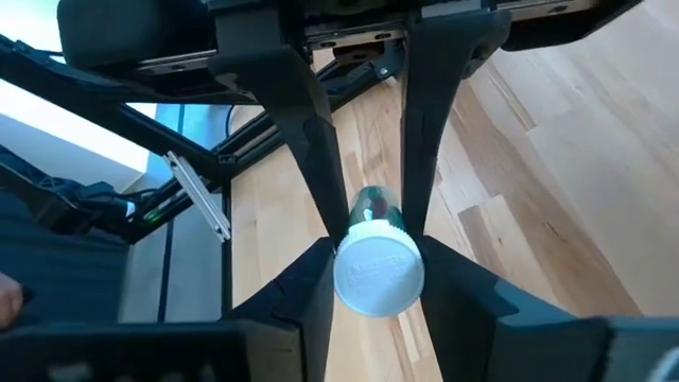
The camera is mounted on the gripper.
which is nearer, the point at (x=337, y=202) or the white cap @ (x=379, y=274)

white cap @ (x=379, y=274)

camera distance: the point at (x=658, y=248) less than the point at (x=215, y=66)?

Nope.

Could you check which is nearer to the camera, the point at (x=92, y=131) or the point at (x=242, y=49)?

point at (x=242, y=49)

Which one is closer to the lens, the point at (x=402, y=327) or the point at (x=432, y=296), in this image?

point at (x=432, y=296)

